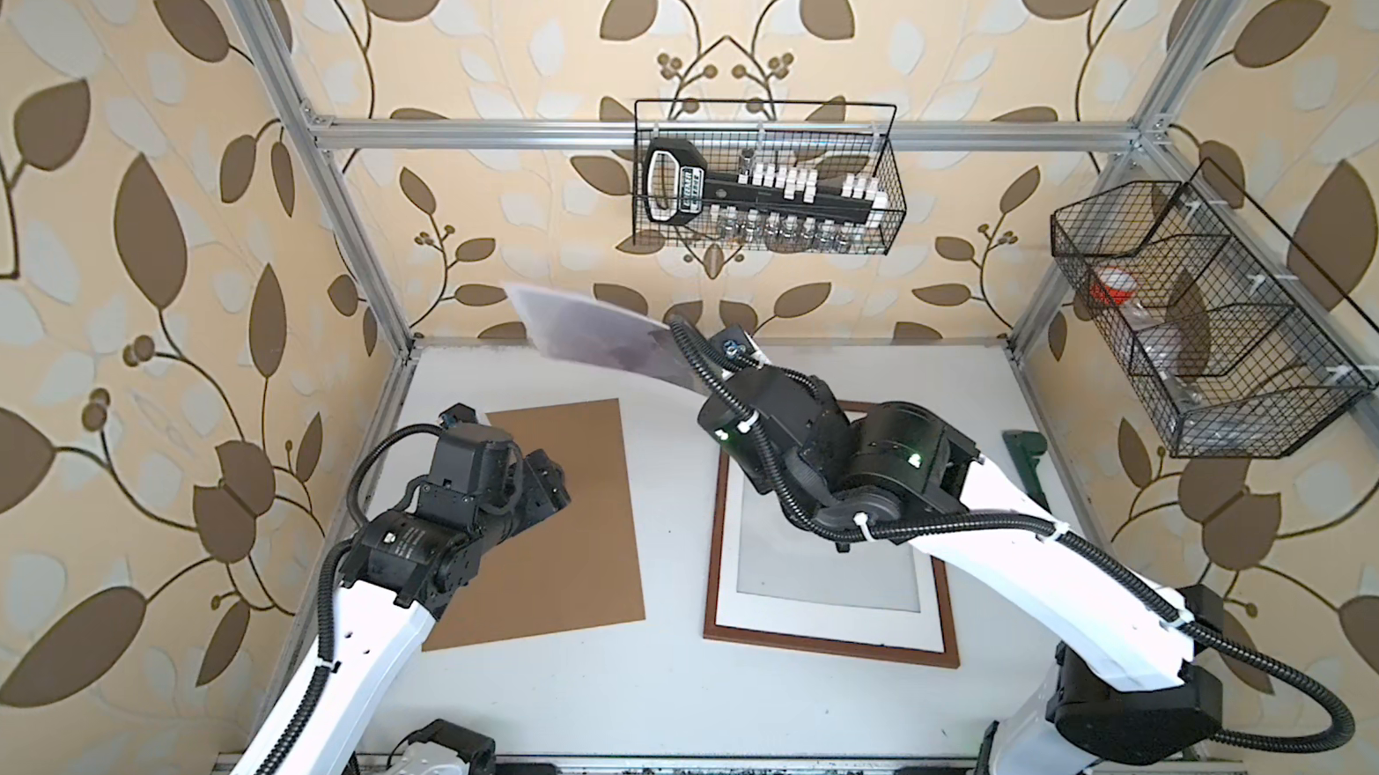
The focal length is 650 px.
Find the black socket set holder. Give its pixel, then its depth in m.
(680, 183), 0.862 m
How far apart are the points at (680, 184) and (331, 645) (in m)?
0.669
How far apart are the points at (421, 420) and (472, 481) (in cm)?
64.6
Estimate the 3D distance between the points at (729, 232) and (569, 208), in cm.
28.9
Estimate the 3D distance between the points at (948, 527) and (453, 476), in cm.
37.8
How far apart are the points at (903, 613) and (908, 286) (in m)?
0.582
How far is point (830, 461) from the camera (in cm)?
44.3
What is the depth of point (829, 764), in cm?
78.2
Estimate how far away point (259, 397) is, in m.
0.866
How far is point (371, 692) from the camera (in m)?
0.450
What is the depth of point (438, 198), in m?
1.037
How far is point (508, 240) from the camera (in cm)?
108.9
